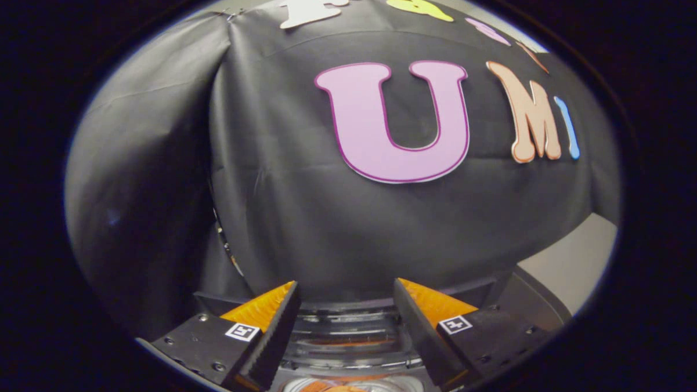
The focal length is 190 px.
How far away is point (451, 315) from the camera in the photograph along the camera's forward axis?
0.075 m

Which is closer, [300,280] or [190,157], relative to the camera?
[190,157]

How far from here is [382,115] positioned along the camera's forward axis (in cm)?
33.6

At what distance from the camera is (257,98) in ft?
1.006

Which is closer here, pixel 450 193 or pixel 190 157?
pixel 190 157

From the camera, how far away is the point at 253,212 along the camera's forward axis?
350mm

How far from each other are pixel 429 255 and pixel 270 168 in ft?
1.335

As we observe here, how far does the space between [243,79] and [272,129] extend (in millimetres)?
161

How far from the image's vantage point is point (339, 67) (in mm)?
305

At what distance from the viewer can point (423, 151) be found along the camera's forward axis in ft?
1.139

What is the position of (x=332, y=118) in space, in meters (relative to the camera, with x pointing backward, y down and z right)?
(-0.346, -0.177, -0.032)

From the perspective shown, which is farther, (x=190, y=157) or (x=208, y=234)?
(x=208, y=234)

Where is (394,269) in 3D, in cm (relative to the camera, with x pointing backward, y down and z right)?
(-40.1, 19.6, 10.8)

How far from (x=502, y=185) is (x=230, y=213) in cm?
59.8

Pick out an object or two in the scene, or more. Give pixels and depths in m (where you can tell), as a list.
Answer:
- booth [331,232]: 0.392 m
- machine [531,305]

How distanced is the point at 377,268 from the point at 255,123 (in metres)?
0.443

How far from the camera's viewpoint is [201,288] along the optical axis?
231 millimetres

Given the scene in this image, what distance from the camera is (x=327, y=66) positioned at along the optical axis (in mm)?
306
